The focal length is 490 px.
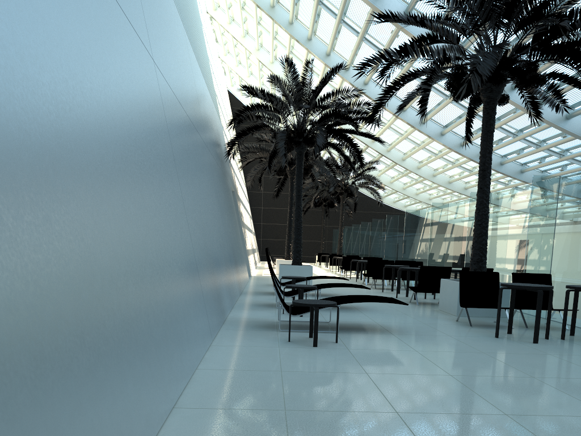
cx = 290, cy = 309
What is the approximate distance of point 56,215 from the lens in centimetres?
216

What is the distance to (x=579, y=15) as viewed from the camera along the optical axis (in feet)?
28.5

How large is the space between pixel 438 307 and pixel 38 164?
9203mm

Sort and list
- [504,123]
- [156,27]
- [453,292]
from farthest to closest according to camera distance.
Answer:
[504,123]
[453,292]
[156,27]

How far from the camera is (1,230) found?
1.69 m

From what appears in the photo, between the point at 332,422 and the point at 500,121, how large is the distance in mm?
17229

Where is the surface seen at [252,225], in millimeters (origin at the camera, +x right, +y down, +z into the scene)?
(-2732, -6061, 35285)

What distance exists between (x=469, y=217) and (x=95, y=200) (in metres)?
10.8

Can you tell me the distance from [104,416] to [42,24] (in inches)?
76.0

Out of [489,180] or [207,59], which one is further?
[207,59]

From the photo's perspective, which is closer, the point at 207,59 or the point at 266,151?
the point at 207,59

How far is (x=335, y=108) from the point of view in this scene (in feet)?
46.4

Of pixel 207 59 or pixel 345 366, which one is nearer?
pixel 345 366

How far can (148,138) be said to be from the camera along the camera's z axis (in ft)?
14.6

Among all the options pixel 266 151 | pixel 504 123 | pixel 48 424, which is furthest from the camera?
pixel 266 151

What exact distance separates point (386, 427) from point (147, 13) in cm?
546

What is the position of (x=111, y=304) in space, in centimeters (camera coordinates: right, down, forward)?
(-96, -3, 265)

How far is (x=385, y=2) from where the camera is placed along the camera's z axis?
14.3m

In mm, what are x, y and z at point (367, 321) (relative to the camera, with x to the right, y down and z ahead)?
(1295, 183, 8272)

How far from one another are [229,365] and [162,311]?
1265 millimetres

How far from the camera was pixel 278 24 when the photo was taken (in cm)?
2003

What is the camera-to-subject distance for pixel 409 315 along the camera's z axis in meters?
9.13

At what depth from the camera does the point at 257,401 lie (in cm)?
378
